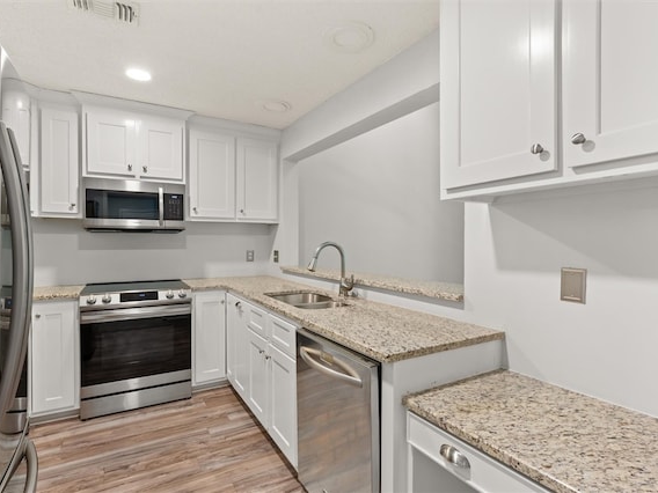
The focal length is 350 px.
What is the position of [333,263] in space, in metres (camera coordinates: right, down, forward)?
(0.05, 0.22, 4.50)

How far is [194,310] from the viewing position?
9.59 feet

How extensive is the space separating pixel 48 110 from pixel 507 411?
11.4 ft

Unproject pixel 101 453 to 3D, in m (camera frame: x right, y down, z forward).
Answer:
(-1.42, 1.29, 2.13)

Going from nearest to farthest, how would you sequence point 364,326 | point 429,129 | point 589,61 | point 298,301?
point 589,61 < point 364,326 < point 298,301 < point 429,129

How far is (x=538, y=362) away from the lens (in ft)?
4.67

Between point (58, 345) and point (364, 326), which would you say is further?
point (58, 345)

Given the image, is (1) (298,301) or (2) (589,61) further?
(1) (298,301)

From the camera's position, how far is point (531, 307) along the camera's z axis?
1.46 metres

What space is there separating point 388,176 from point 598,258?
9.31ft

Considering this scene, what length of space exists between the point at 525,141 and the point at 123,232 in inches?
127

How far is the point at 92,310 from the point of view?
8.15 ft

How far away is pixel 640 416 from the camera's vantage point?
1130mm

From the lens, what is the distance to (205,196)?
10.6 feet

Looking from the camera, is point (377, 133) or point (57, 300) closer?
point (57, 300)

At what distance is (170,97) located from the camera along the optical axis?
109 inches

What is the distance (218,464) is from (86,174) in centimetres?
234

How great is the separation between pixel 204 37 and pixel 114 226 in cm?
168

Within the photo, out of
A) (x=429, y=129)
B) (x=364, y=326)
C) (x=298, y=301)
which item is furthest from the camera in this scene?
(x=429, y=129)

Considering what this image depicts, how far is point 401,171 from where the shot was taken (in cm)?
379

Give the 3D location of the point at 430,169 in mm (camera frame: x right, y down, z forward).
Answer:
(991, -757, 3472)

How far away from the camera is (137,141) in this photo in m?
2.88
